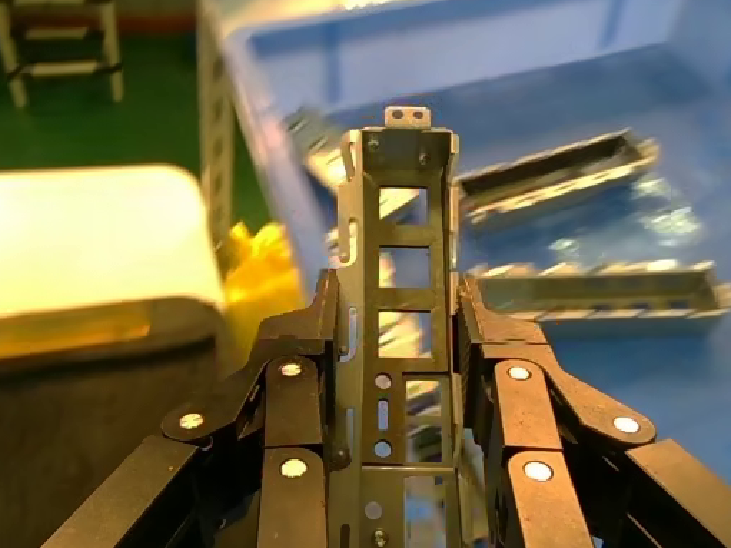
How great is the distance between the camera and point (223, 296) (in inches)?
27.31

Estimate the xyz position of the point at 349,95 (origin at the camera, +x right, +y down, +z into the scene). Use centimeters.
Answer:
(-1.1, -12.1, 42.6)

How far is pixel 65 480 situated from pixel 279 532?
485 millimetres

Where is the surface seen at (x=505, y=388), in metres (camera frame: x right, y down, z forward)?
(0.024, 0.019, 0.104)

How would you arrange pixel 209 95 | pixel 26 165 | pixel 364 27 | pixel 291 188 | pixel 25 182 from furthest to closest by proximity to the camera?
pixel 26 165, pixel 25 182, pixel 209 95, pixel 364 27, pixel 291 188

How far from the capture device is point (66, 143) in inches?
78.00

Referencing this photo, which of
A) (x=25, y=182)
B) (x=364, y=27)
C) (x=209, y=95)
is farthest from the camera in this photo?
(x=25, y=182)

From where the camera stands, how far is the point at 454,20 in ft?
1.36

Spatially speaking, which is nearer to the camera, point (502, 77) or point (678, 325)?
point (678, 325)

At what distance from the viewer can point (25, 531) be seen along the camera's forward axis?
45.6 centimetres

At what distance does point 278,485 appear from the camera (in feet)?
0.28

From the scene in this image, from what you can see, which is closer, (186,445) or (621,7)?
(186,445)

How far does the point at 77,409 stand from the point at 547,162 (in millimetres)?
427

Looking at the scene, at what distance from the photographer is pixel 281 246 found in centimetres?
77.7

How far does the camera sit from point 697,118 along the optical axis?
1.357ft

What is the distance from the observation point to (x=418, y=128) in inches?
5.97

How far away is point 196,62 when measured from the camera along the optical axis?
2422 mm

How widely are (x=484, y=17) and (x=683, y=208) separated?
17.9cm

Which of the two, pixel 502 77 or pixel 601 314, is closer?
pixel 601 314

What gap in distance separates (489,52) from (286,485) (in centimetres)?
41.0

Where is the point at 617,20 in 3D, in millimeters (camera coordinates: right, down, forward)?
(182, -183, 451)

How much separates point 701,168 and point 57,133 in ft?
6.72

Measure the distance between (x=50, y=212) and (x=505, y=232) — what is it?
1.847ft
